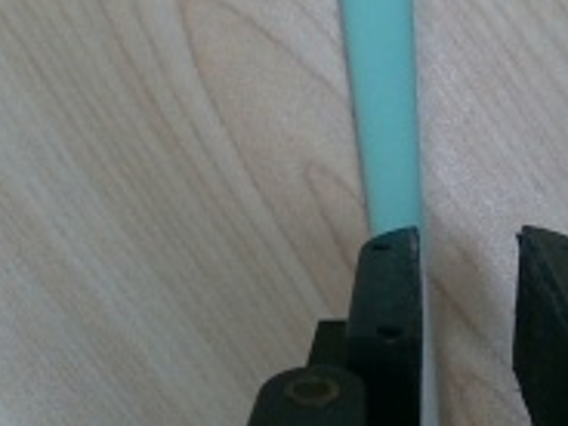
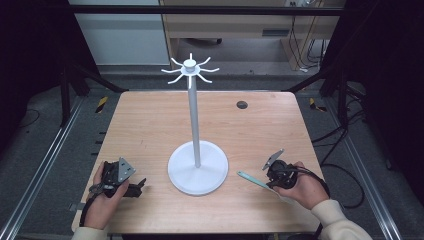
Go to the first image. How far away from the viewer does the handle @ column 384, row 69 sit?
12.2 cm
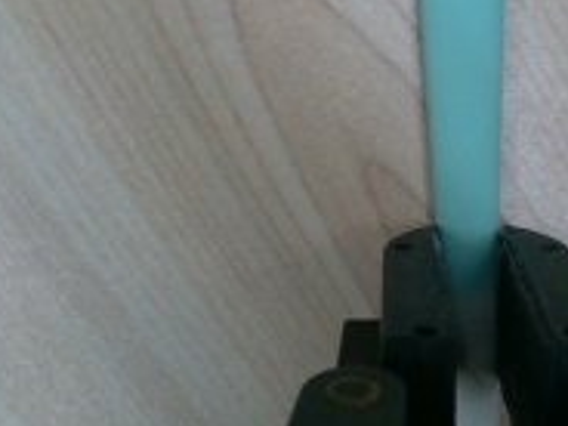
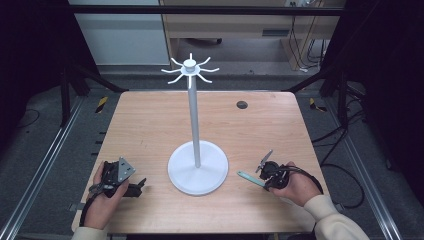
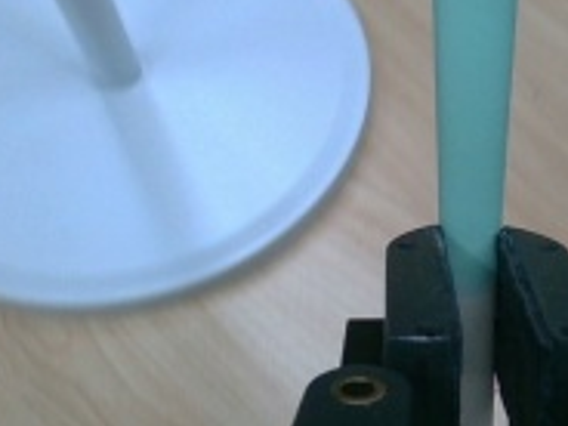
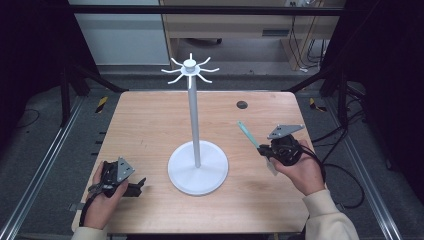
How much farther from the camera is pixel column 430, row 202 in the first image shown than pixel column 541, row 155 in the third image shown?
2.2 cm
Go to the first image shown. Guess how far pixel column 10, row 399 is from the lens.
13.3 cm
